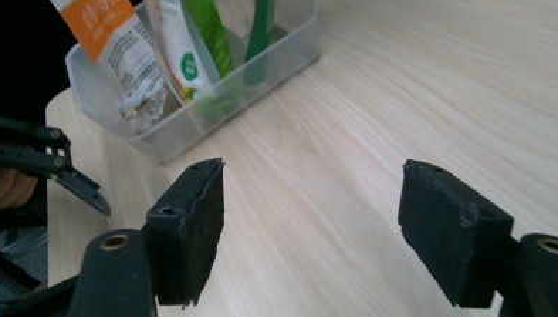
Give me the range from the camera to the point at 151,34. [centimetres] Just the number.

35.6

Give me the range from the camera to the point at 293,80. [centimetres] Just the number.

33.0

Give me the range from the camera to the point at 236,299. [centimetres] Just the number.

21.5

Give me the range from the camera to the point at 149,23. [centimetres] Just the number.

34.5

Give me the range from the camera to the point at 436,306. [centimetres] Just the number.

17.6

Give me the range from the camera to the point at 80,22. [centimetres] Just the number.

21.6

